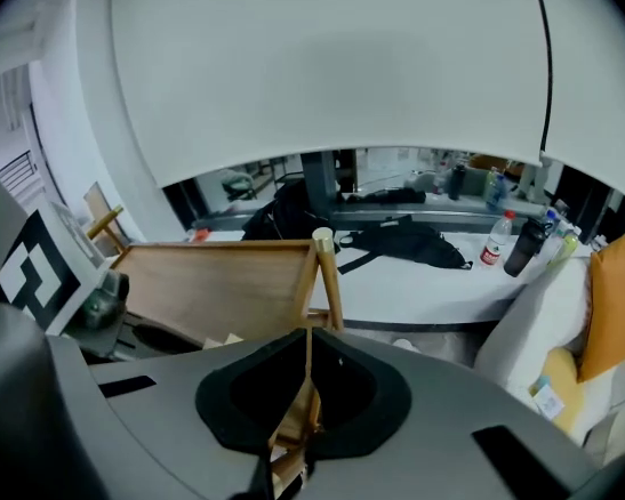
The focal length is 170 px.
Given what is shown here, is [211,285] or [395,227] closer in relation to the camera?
[211,285]

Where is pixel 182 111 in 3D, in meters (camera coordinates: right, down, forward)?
(-0.501, -0.534, 0.455)

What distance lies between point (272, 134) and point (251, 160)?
0.411 feet

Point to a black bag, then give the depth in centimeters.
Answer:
(403, 235), 58.3 centimeters

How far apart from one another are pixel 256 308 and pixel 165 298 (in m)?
0.19

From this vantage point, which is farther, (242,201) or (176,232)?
(242,201)

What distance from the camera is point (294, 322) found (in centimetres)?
16.0

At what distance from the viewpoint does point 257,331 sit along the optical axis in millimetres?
176

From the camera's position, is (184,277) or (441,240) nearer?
(184,277)

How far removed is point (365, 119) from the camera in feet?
1.32

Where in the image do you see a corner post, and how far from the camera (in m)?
(326, 269), 0.228 m

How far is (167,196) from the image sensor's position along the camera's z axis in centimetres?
81.8

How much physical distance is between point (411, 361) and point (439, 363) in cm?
1.3

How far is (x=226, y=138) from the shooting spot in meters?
0.51

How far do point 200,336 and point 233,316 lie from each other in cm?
5.1

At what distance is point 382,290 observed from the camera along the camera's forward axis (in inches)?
22.70

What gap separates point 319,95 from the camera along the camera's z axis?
384mm

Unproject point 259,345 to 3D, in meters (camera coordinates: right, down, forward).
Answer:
(-0.028, 0.051, 0.083)

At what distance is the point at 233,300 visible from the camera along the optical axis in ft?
0.70
